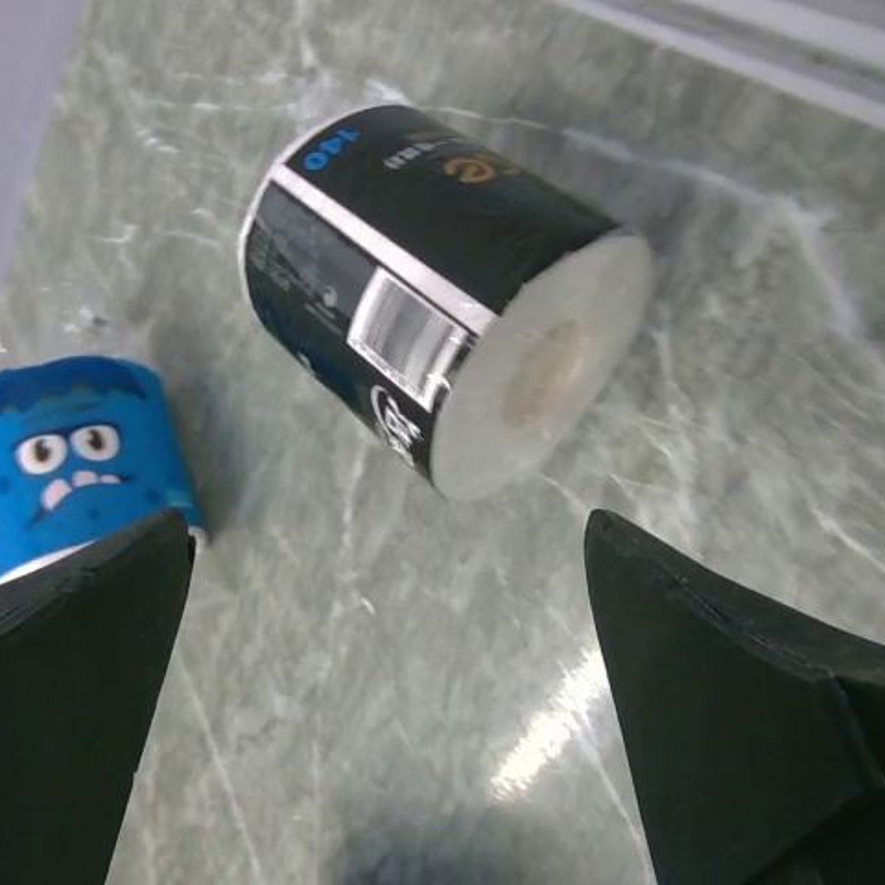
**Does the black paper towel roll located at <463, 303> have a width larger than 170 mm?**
Nope.

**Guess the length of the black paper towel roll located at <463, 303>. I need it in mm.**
133 mm.

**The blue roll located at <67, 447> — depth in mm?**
347 mm.

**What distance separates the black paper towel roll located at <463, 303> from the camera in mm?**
190 mm.

